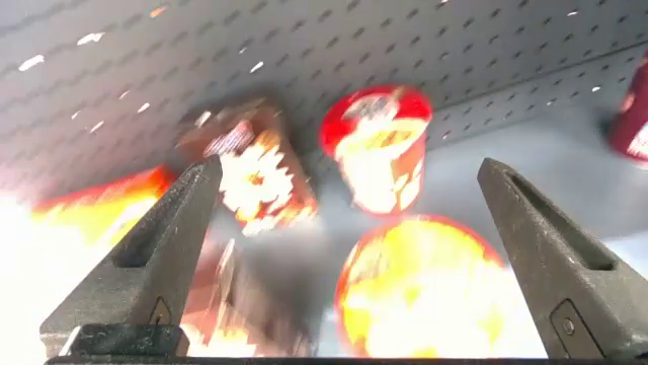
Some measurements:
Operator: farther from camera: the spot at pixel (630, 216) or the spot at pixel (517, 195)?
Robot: the spot at pixel (630, 216)
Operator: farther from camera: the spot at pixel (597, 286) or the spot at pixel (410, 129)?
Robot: the spot at pixel (410, 129)
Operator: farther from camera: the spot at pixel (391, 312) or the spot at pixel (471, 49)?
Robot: the spot at pixel (471, 49)
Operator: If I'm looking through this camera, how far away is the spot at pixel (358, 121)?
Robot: ~31.6cm
